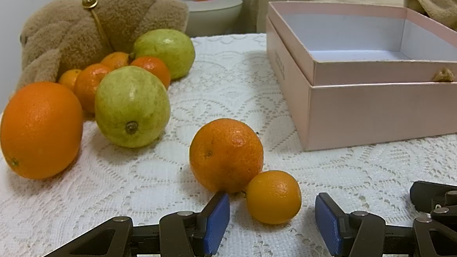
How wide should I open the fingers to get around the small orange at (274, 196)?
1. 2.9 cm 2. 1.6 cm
1
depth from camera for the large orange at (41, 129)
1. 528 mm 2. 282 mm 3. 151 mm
3
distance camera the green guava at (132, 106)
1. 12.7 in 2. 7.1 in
2
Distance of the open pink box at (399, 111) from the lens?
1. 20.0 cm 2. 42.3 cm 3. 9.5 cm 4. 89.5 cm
1
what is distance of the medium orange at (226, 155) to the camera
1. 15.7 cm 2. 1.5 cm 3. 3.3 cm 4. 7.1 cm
1
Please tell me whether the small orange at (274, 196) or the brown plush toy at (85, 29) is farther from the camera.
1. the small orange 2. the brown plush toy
2
